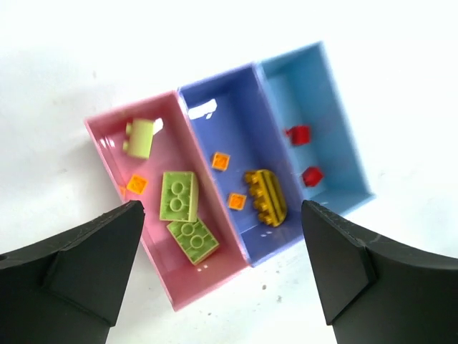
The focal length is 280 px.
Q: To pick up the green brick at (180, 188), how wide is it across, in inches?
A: 1.4 in
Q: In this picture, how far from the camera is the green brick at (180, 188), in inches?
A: 10.8 in
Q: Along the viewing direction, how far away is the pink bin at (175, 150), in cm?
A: 29.2 cm
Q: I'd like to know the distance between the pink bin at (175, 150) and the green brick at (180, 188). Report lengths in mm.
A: 43 mm
